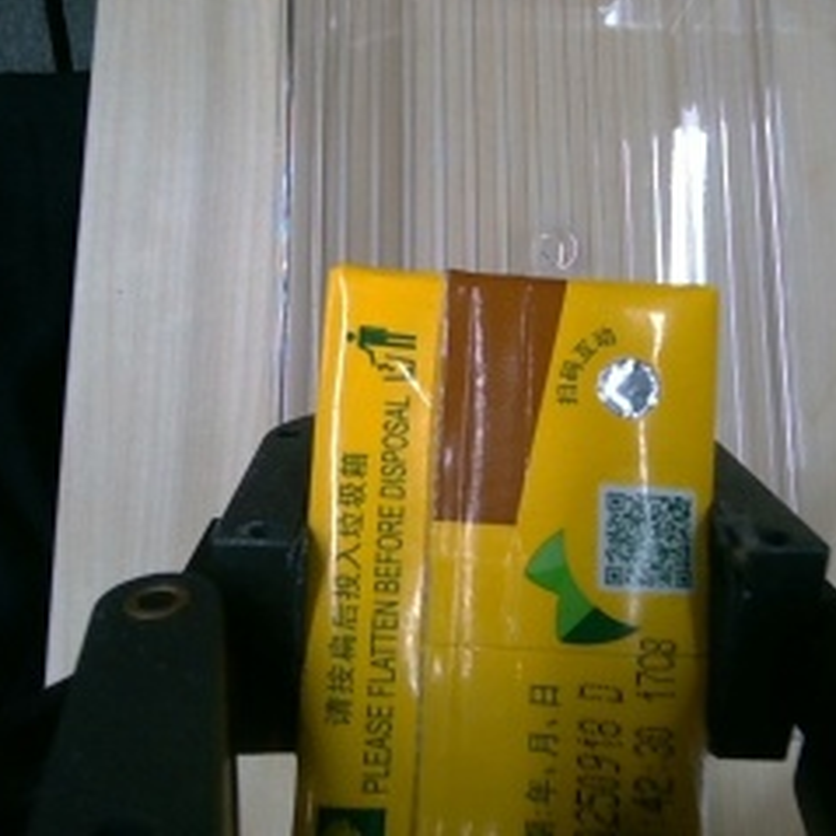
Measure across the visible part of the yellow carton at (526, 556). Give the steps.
Physical span ~ 3.9 cm
Opposite edges: (312, 548), (703, 563)
Span in pixels = sqrt((703 - 312)**2 + (563 - 548)**2) = 391 px
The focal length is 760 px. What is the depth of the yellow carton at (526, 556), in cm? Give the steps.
Distance = focal length * physical span / span in pixels = 760 * 3.9 / 391 = 7.6 cm
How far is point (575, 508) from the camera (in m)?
0.076
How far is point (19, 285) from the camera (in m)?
0.296
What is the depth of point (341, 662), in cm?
7.5
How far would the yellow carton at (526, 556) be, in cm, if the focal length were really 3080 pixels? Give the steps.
Distance = focal length * physical span / span in pixels = 3080 * 3.9 / 391 = 30.7 cm
